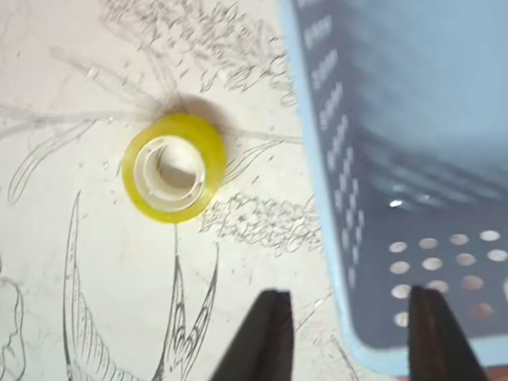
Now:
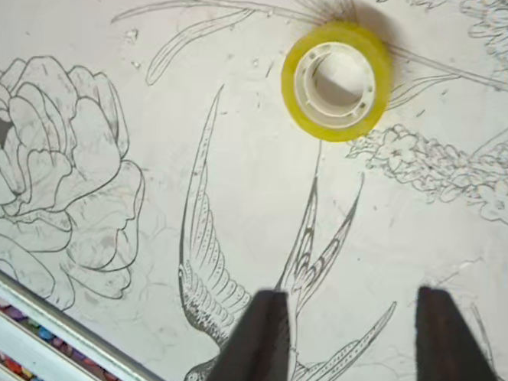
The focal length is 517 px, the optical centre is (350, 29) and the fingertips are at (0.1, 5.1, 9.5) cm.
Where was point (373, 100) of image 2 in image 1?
[206, 179]
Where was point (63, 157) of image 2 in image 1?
out of view
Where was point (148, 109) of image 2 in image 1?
[14, 227]
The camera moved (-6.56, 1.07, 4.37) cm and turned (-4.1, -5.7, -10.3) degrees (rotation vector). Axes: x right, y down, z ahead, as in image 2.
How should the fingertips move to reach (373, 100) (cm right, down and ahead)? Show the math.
Match in image 1: (206, 179)
Lens distortion: small
Corrected for the turn = (206, 179) rotated by (4.1, 5.7, 10.3) degrees = (242, 114)
Disparity in x = 242 - 373 = -131 px
Pixels from centre = 242 - 350 = -108 px
Depth = (focal length * move right - pixels from centre * move ahead) / disparity = (517 * (-6.56) - (-108) * 4.37) / (-131) = (-3391.52 - (-471.96)) / (-131) = -2919.56 / (-131) = 22.3 cm
Right of the camera: about 1.0 cm
Down from the camera: about 2.9 cm
Offset = (right, down, depth) - fingertips = (1.0, 2.9, 22.3) - (0.1, 5.1, 9.5) = (0.9, -2.2, 12.8) cm
Between the fingers? no
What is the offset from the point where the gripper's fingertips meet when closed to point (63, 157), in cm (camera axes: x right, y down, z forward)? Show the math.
Match in image 1: out of view, so can't triangulate
Depth by eye: about 27.4 cm
Right of the camera: about -15.2 cm
Down from the camera: about 6.4 cm
Offset = (right, down, depth) - fingertips = (-15.2, 6.4, 27.4) - (0.1, 5.1, 9.5) = (-15.3, 1.3, 17.9) cm
Between the fingers? no
